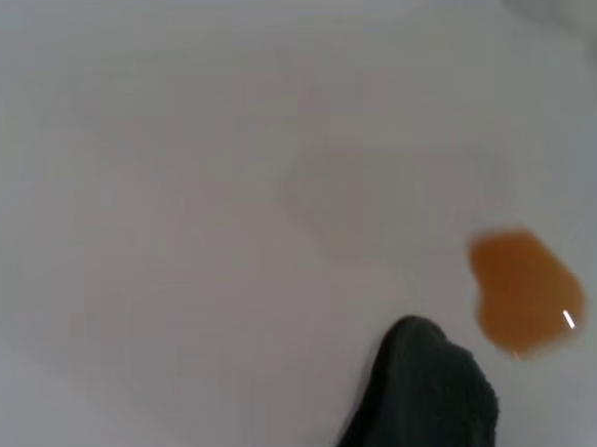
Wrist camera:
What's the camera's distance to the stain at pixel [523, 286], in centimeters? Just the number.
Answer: 26.6
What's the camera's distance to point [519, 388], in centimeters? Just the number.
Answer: 24.0
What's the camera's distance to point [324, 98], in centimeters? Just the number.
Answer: 32.9
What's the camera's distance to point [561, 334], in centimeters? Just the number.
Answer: 25.3
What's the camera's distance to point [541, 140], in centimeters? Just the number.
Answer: 31.2
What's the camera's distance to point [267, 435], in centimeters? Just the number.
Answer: 22.9
